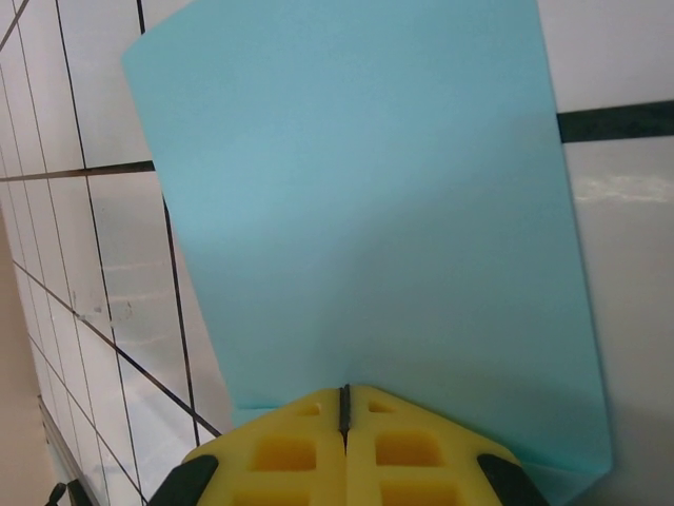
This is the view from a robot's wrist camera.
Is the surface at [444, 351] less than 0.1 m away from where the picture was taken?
yes
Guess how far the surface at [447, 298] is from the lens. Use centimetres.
I'd estimate 7.2 cm.
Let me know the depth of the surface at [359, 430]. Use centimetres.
I'd say 7.0 cm.
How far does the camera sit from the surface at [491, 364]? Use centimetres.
Estimated at 6.9 cm.
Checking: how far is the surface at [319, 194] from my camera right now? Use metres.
It's 0.090 m away.
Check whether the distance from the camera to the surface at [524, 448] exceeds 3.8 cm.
yes
